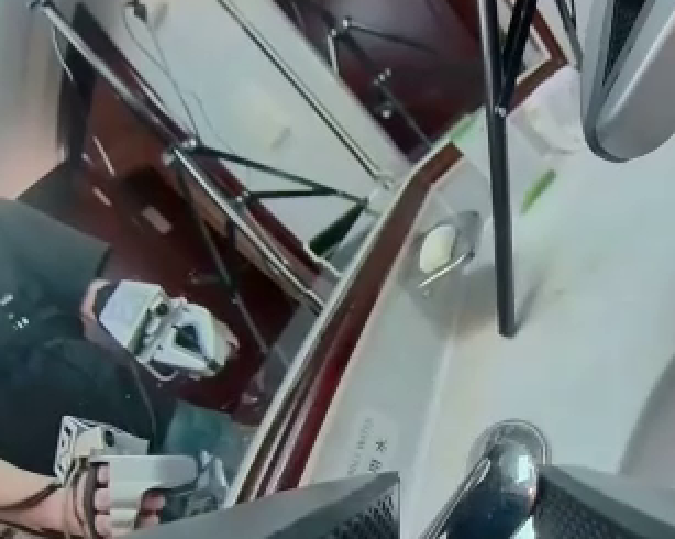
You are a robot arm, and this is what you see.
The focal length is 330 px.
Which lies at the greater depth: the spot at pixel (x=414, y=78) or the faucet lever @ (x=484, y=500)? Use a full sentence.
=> Between the spot at pixel (x=414, y=78) and the faucet lever @ (x=484, y=500), the more distant from the lens is the spot at pixel (x=414, y=78).
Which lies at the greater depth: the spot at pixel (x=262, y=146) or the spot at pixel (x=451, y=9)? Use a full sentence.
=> Between the spot at pixel (x=262, y=146) and the spot at pixel (x=451, y=9), the more distant from the lens is the spot at pixel (x=262, y=146).
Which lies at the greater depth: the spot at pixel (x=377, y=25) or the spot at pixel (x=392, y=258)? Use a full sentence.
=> Between the spot at pixel (x=377, y=25) and the spot at pixel (x=392, y=258), the more distant from the lens is the spot at pixel (x=377, y=25).
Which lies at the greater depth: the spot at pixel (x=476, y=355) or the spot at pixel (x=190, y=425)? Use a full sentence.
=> Between the spot at pixel (x=476, y=355) and the spot at pixel (x=190, y=425), the more distant from the lens is the spot at pixel (x=190, y=425).
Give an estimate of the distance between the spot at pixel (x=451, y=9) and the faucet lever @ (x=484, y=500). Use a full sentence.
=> The spot at pixel (x=451, y=9) and the faucet lever @ (x=484, y=500) are 806 mm apart.
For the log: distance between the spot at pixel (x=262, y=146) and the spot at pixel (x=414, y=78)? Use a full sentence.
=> The spot at pixel (x=414, y=78) lies at a distance from the spot at pixel (x=262, y=146) of about 425 mm.
